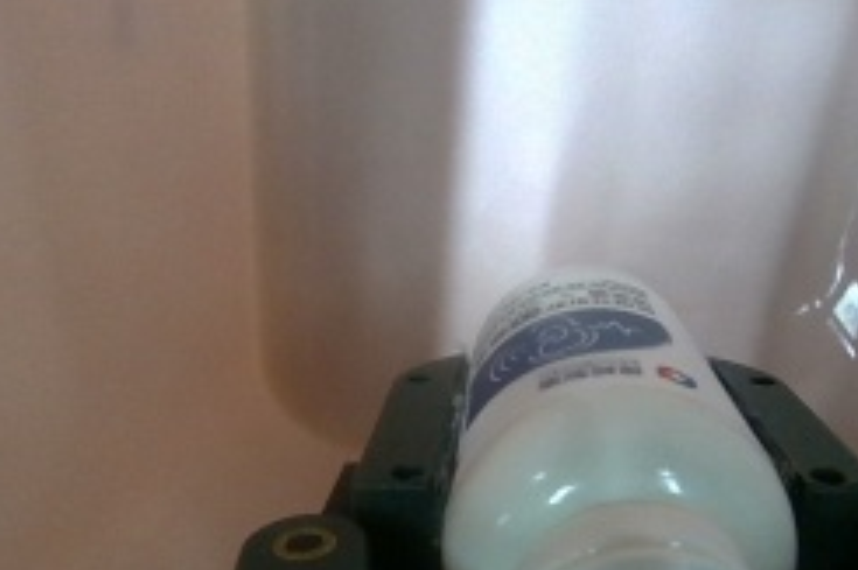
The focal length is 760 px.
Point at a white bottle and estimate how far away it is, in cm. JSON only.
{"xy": [618, 547], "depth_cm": 6.2}
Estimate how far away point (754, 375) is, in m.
0.098
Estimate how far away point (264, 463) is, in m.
0.149
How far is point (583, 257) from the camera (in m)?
0.137
